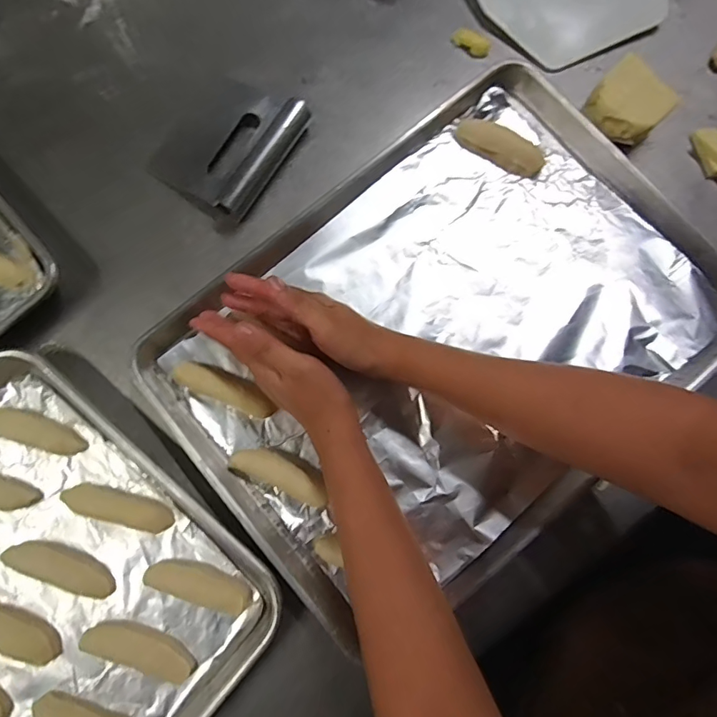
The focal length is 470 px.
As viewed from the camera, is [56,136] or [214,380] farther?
[56,136]

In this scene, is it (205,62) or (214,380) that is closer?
(214,380)

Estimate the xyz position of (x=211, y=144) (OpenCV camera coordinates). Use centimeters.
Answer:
(-14.0, -20.3, 45.5)

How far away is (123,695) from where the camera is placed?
1.223 ft

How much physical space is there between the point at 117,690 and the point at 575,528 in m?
0.394

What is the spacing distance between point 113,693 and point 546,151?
59.9 cm

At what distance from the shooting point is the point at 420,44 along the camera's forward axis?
0.481 metres

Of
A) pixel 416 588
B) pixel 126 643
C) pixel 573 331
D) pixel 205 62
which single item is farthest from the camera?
pixel 205 62

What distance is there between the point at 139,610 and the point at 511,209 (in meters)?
0.477

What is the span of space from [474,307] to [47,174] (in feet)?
1.375

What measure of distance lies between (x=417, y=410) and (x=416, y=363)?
71 mm

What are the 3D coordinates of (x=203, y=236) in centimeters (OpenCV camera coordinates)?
(-14.4, -11.3, 44.2)

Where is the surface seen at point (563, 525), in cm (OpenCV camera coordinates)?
(17.1, 13.9, 39.5)

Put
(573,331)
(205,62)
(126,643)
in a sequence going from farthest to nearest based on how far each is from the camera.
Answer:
(205,62), (573,331), (126,643)

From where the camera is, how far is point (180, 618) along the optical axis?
1.255 feet

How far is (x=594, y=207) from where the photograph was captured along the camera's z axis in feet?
1.438

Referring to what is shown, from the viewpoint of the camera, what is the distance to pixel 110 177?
0.451 meters

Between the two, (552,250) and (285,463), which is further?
(552,250)

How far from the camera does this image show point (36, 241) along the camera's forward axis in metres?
0.410

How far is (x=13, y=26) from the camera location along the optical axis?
0.473 metres

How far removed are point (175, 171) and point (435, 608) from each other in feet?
1.421

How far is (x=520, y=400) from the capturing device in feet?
1.093

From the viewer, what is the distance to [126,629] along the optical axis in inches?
14.41
